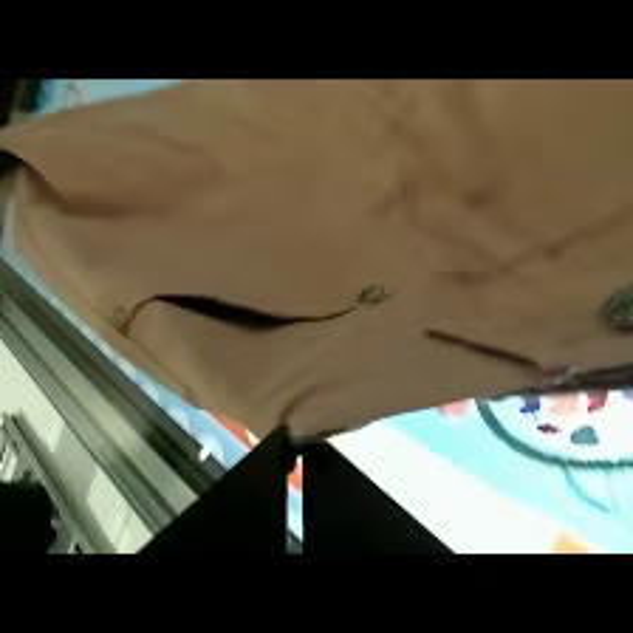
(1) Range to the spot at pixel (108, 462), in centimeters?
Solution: roughly 63.2 centimeters
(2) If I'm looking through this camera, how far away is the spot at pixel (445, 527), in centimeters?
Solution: roughly 35.4 centimeters
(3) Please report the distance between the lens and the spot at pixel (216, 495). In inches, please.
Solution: roughly 4.8 inches
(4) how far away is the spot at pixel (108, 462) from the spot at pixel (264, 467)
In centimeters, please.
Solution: roughly 52.8 centimeters
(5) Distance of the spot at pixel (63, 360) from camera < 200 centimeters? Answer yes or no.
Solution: yes
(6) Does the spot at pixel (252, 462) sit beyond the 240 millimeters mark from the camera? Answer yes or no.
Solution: no
